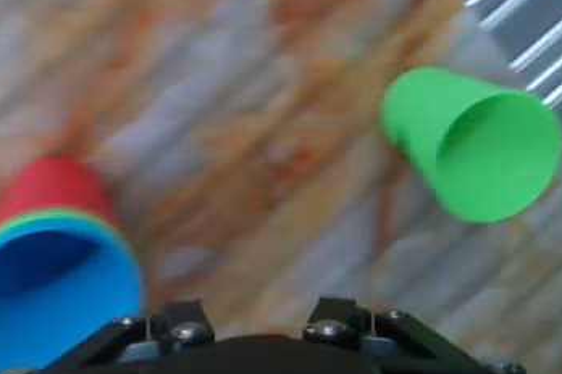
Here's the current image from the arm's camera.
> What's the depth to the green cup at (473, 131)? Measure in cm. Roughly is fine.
45
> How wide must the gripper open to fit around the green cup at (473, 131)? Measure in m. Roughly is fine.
0.10
